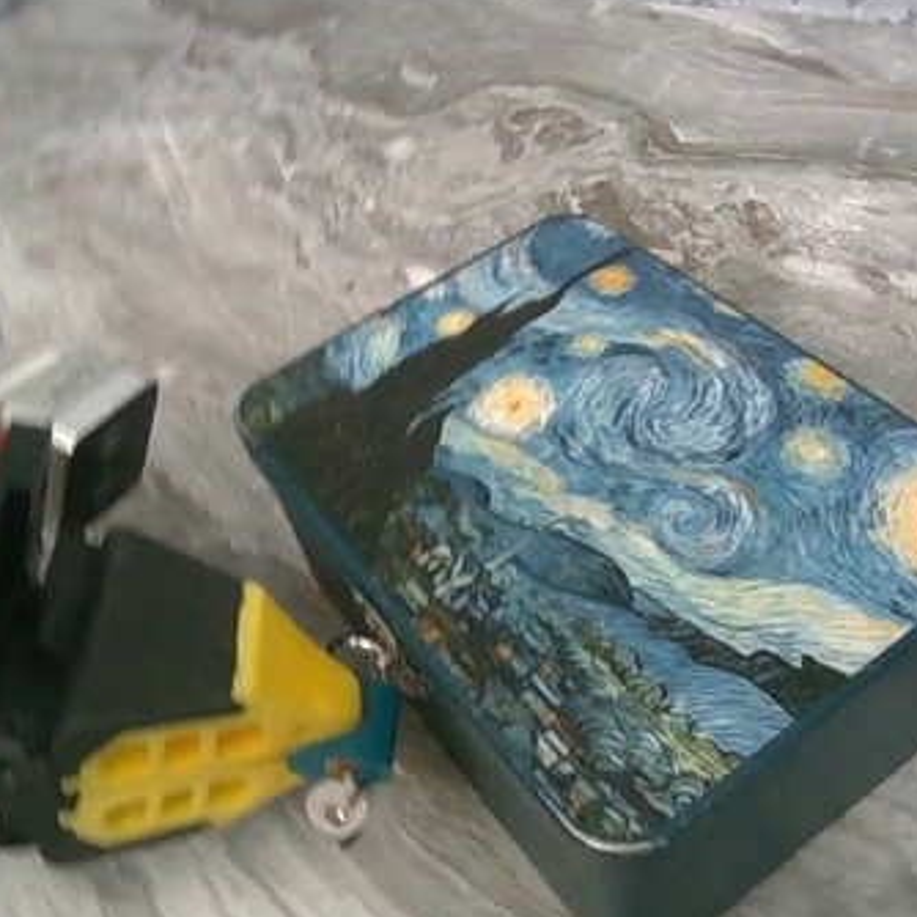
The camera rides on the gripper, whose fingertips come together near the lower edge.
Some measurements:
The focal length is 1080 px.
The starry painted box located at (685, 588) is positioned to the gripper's right.
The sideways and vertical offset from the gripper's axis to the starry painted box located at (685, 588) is 5.0 centimetres to the right and 5.3 centimetres down.
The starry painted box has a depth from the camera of 23.7 centimetres.
